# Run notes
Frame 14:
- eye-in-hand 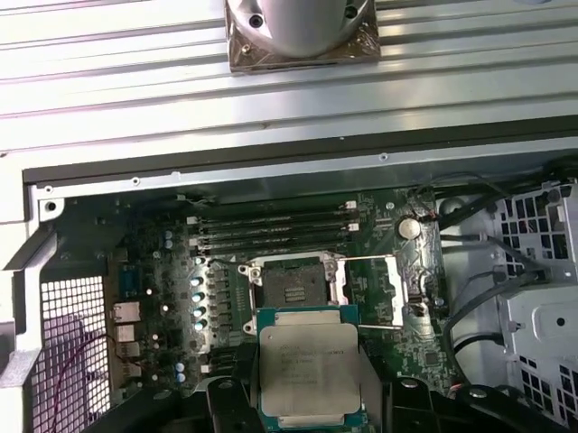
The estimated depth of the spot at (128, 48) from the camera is 37.7 cm.
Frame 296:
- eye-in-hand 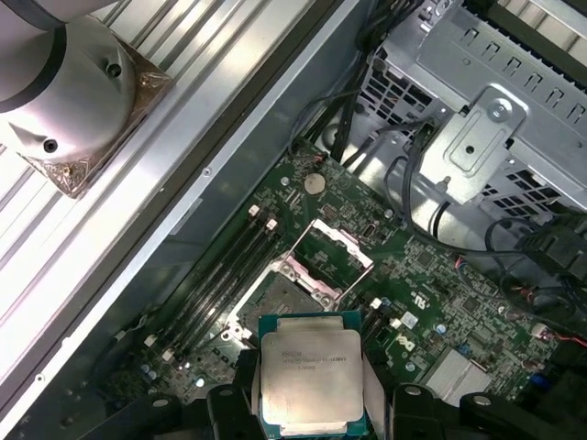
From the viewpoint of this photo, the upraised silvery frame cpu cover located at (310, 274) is 32.9 cm away.
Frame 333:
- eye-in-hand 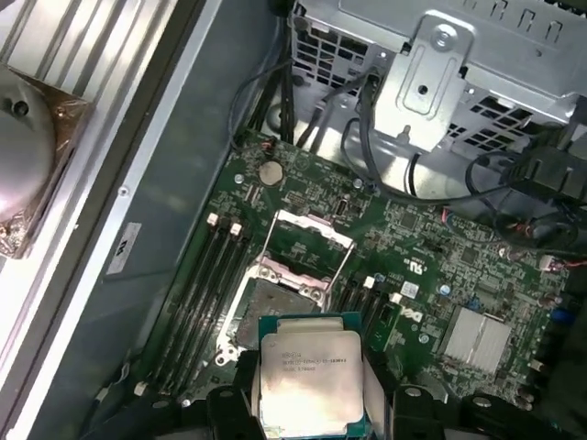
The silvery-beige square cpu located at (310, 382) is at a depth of 15.3 cm.
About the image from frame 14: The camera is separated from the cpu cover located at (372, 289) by 33.8 cm.
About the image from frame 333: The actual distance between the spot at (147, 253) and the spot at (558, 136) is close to 27.8 cm.
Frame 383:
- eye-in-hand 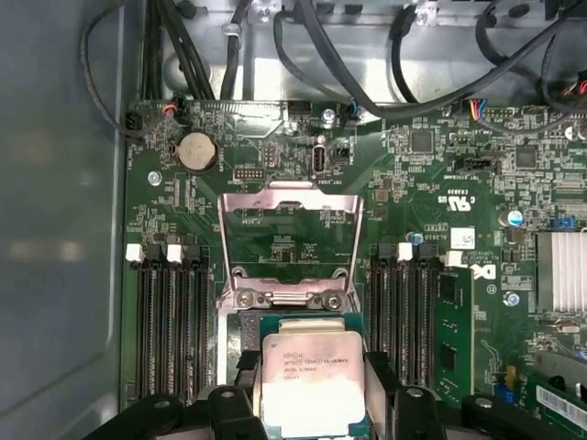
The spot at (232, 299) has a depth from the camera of 19.2 cm.
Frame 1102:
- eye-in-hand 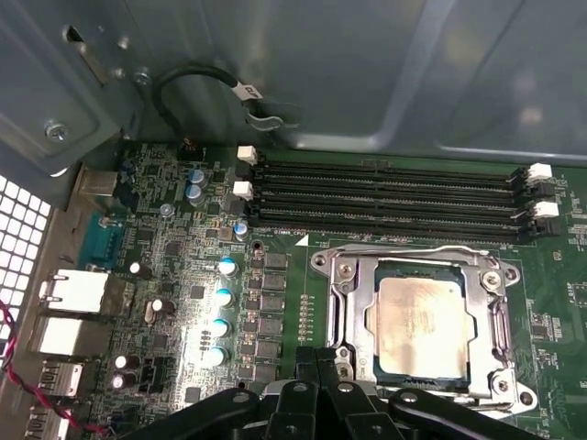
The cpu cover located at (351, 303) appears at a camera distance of 16.9 cm.
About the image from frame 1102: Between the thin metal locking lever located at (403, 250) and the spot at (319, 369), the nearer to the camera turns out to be the spot at (319, 369).
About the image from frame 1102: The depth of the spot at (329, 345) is 16.5 cm.
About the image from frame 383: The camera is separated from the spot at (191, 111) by 20.0 cm.
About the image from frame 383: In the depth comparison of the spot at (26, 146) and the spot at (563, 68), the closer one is the spot at (26, 146).
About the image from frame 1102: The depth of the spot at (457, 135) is 18.3 cm.
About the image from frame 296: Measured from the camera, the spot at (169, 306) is 33.4 cm away.
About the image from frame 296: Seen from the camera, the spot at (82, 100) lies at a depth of 30.6 cm.
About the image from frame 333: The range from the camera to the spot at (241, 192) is 31.0 cm.
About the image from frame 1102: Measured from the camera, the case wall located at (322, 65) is 14.9 cm away.
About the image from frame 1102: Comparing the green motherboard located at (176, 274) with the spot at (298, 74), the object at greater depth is the green motherboard located at (176, 274).
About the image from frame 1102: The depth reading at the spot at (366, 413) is 9.0 cm.
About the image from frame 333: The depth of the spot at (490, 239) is 30.6 cm.
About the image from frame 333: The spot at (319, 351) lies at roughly 15.5 cm from the camera.
